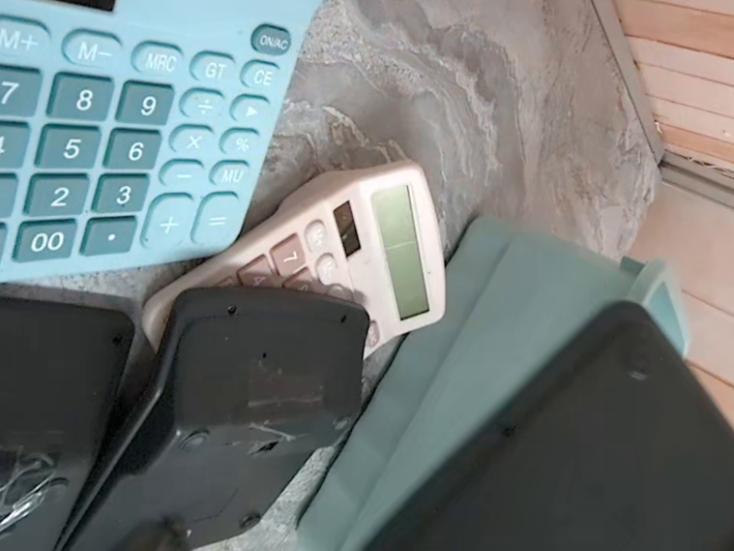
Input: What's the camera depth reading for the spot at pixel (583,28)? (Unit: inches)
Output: 18.4in
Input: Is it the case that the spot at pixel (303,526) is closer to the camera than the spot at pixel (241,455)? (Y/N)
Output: N
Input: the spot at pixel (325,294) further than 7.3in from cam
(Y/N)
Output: Y
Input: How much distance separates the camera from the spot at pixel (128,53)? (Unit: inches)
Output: 8.9in
